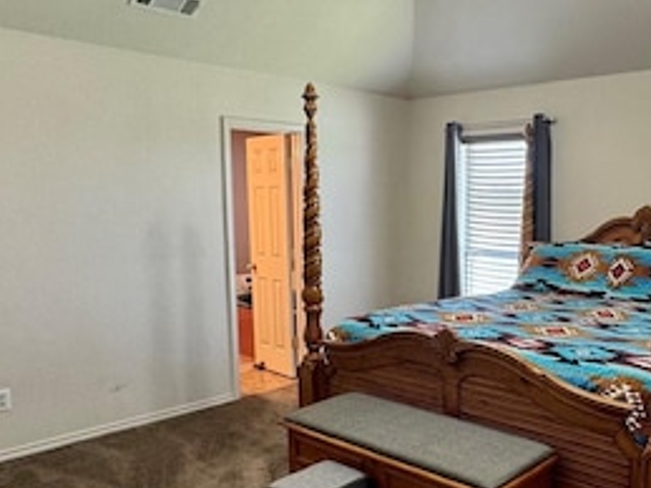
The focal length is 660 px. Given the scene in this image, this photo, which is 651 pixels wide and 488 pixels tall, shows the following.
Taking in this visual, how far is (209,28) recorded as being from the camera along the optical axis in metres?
4.36

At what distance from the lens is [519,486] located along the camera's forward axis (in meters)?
2.19

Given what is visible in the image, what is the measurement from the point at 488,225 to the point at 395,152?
110cm

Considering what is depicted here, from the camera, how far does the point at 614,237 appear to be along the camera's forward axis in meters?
4.30

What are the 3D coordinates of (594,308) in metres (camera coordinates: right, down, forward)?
(1.63, 0.39, 3.71)

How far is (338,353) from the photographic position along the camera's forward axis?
10.9 ft

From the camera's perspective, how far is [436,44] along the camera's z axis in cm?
500

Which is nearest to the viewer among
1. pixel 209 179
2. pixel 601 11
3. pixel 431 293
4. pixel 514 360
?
pixel 514 360

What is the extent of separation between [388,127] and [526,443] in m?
3.82

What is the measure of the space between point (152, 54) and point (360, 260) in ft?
7.35

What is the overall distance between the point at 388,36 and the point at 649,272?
8.44 ft

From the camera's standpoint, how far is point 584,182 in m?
4.58

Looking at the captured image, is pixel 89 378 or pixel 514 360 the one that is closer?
pixel 514 360

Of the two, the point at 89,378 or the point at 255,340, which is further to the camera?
the point at 255,340

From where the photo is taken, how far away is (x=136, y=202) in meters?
4.47

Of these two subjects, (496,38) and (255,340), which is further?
(255,340)

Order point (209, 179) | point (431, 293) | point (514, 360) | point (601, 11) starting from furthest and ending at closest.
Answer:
point (431, 293) → point (209, 179) → point (601, 11) → point (514, 360)

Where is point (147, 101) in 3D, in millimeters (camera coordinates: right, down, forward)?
(-1036, -864, 4464)

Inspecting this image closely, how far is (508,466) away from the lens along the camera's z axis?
2221mm

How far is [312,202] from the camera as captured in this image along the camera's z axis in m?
3.62

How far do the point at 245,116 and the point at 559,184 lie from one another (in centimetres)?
232

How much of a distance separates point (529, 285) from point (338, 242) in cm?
172

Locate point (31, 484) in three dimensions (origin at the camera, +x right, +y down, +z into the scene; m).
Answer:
(-1.43, 1.24, 3.65)
